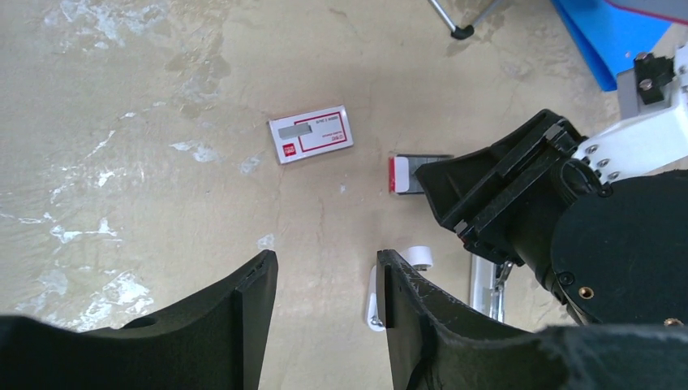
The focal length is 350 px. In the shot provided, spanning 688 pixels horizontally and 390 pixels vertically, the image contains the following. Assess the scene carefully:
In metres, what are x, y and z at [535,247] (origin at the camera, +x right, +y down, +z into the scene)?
(0.107, 0.028, 0.200)

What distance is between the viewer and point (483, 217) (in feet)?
0.722

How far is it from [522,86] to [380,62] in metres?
0.183

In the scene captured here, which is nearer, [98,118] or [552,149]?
[552,149]

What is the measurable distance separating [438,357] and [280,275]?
26.5 centimetres

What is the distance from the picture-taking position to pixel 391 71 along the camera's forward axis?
34.2cm

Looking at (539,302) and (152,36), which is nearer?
(152,36)

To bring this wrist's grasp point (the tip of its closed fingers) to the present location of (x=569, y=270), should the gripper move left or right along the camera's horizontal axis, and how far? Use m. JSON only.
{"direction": "right", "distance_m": 0.105}

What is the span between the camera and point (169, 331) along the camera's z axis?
0.063m

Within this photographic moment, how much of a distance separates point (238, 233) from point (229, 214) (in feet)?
0.058

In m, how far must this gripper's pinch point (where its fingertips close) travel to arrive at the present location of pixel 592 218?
0.116

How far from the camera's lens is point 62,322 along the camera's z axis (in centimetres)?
25.5

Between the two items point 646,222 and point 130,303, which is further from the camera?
point 130,303

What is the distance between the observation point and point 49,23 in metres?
0.245

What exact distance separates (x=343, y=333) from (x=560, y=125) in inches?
9.97

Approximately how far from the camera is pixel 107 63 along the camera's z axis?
10.17 inches

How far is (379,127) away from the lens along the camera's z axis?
339mm

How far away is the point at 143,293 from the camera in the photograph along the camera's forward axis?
0.273m

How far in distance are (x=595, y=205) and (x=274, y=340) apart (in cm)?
26.8

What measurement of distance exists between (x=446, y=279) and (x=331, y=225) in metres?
0.146

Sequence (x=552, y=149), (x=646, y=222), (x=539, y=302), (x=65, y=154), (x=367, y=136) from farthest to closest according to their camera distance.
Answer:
(x=539, y=302)
(x=367, y=136)
(x=65, y=154)
(x=552, y=149)
(x=646, y=222)

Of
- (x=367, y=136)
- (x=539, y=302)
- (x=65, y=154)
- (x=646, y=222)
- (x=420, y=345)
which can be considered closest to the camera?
(x=420, y=345)

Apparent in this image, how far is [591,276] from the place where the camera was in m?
0.146

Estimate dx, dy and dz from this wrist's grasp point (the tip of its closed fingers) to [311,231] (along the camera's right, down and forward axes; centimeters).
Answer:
(-2.6, 0.5, 17.2)

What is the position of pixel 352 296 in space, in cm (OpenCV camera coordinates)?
(0.3, 9.5, 33.7)

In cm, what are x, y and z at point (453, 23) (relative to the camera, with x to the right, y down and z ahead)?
(10.9, -18.4, 36.4)

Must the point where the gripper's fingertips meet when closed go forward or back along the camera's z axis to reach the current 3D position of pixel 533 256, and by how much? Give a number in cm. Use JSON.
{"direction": "forward", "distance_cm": 5.3}
